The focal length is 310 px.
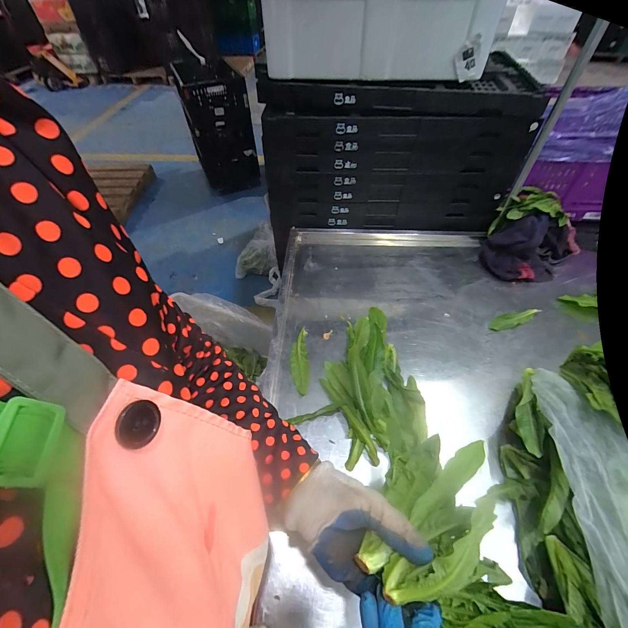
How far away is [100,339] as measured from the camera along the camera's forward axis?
0.159 meters

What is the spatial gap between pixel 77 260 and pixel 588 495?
21.34 inches

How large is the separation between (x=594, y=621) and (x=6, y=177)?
605 mm

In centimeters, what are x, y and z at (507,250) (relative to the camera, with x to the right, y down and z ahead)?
(47.3, -15.5, 75.4)

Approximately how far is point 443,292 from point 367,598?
599mm

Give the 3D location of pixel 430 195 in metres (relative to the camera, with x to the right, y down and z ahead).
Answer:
(0.298, -0.301, 0.787)

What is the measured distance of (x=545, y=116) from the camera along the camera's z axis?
63.2 centimetres

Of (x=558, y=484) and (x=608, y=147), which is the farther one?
(x=608, y=147)

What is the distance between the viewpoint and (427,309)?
2.266 feet

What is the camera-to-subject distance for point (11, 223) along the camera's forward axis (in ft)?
0.440

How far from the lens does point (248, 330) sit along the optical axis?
4.426 feet

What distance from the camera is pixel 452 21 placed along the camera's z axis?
68.9 cm

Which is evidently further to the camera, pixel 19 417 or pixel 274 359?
pixel 274 359

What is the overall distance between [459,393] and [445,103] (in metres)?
0.595

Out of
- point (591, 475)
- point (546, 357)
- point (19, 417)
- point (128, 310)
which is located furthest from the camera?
point (546, 357)

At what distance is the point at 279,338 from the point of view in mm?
621

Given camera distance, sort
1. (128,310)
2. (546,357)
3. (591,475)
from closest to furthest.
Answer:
(128,310) < (591,475) < (546,357)

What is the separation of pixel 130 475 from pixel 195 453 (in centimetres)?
5.6

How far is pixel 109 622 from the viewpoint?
0.378 feet

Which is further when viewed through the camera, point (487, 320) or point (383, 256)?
point (383, 256)

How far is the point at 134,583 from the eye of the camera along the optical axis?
130 millimetres

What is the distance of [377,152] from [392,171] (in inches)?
2.42

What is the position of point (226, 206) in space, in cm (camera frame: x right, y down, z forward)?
(-71.0, -87.7, 251.2)
